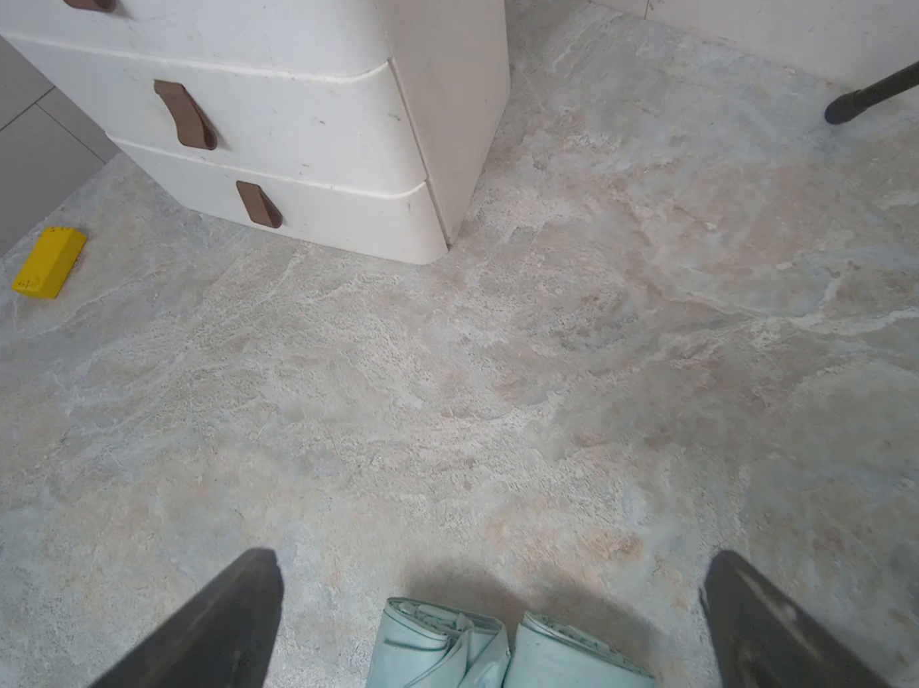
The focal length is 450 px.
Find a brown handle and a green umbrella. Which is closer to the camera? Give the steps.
Brown handle: at (198, 136), depth ≈ 27.0 cm
Green umbrella: at (436, 647), depth ≈ 21.6 cm
Depths: 21.6 < 27.0
Answer: green umbrella
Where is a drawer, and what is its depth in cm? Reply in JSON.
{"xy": [375, 225], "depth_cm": 32.0}
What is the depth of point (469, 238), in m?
0.360
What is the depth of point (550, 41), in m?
0.433
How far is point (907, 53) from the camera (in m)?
0.328
